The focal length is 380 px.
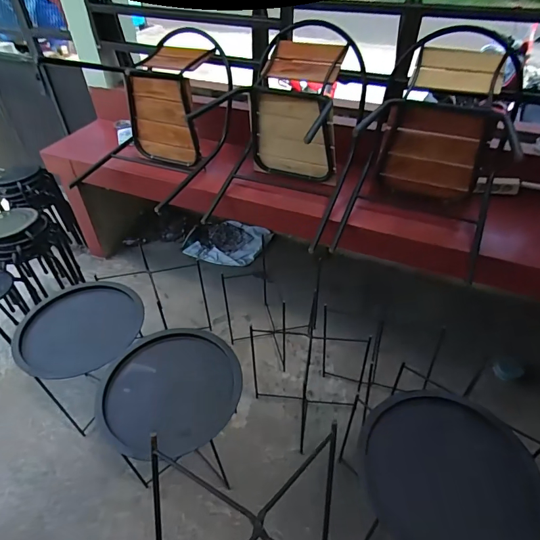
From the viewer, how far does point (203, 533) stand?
4.615ft

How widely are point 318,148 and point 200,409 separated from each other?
3.796 feet

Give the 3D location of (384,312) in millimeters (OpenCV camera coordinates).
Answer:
(570, 211, 1899)

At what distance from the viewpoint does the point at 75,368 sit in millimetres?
1674

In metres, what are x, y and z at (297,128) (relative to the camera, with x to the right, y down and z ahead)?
(0.116, -0.603, 1.626)

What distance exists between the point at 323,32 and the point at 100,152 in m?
1.57

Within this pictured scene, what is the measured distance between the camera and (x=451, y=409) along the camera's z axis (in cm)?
118.5

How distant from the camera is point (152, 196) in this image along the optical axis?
2283mm

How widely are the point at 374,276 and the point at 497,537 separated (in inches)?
43.85

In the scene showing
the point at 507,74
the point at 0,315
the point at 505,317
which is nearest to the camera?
the point at 507,74

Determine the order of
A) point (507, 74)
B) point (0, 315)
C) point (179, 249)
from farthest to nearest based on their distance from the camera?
point (179, 249) → point (0, 315) → point (507, 74)

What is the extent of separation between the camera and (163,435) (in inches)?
49.51

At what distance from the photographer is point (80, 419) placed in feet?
5.56

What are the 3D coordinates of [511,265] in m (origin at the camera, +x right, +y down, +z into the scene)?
(1.058, -0.022, 1.673)

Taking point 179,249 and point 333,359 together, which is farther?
point 179,249

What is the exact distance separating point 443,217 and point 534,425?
3.493 feet

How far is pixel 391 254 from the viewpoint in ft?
6.09

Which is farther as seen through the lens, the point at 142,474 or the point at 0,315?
the point at 0,315

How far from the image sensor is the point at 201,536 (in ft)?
4.60

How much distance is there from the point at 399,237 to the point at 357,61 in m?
0.78

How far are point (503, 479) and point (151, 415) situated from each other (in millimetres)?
1063

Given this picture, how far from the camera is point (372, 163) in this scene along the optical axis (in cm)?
167.5

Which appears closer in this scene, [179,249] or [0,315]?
[0,315]
